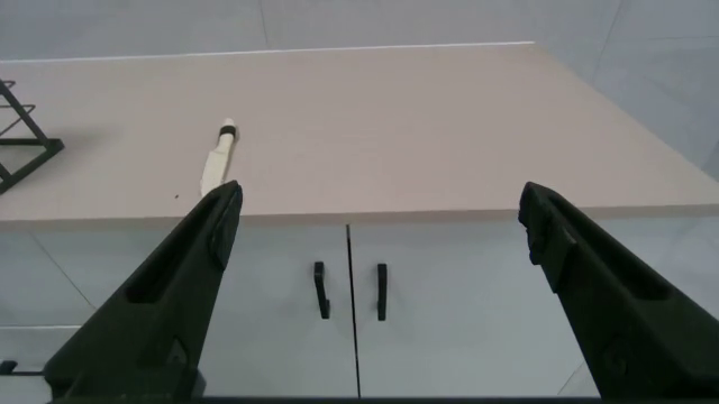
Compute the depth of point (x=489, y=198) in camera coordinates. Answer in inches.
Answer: about 16.3 inches
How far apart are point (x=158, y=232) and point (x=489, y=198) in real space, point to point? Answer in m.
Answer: about 0.383 metres
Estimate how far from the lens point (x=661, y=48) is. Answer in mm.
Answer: about 881 millimetres
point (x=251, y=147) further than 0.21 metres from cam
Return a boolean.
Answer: true
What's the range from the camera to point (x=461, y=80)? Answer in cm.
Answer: about 63.1 centimetres
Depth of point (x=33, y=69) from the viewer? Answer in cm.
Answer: about 71.0 centimetres
